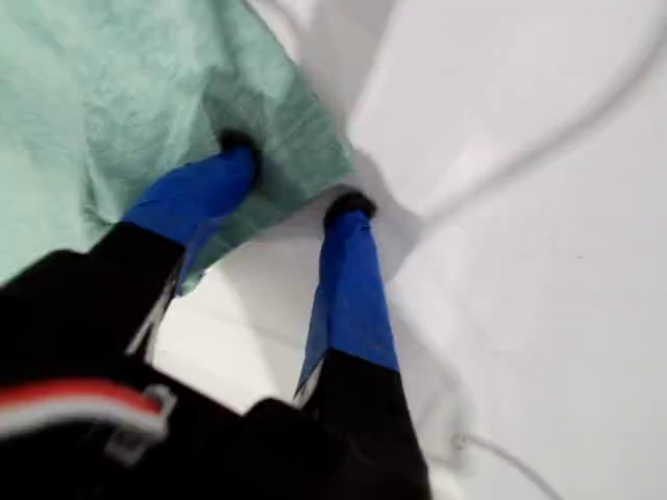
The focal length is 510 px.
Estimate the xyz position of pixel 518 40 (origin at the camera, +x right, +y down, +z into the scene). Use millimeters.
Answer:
(64, -72, 177)

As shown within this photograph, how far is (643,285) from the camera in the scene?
0.193 metres

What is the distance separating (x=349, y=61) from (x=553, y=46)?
7.2cm

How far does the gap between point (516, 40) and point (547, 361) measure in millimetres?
130

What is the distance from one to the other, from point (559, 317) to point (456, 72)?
0.106m

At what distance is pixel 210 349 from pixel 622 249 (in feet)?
0.685

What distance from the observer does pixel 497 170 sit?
0.643ft

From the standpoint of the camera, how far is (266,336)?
27.1 centimetres

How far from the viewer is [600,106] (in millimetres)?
176

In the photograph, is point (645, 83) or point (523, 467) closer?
point (645, 83)

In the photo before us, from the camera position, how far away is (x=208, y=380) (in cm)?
29.6

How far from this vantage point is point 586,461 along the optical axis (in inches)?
9.11

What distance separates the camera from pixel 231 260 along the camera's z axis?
0.259m

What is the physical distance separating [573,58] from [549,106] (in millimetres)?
17

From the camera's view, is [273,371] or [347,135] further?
[273,371]

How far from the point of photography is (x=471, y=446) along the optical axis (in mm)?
251

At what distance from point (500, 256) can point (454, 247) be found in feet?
0.061

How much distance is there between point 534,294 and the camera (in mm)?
210

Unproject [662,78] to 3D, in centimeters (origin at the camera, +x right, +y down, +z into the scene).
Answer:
(10.7, -5.6, 16.7)

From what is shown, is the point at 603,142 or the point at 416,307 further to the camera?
the point at 416,307

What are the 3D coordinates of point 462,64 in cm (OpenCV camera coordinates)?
(4.8, -6.7, 18.6)
